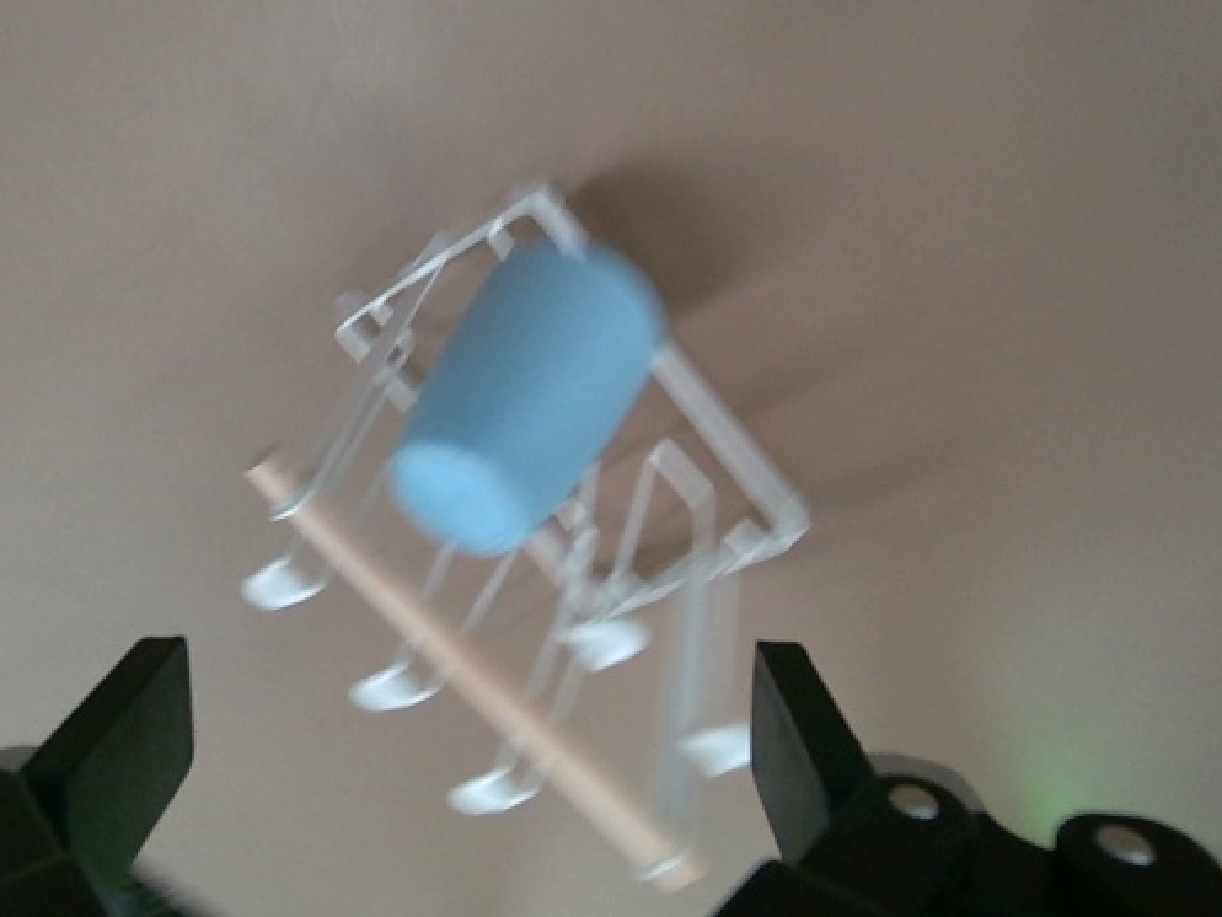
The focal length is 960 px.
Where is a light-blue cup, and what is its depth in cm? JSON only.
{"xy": [524, 397], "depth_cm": 32.3}
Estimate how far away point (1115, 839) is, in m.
0.097
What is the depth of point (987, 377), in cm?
43.3
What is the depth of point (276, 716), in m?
0.703
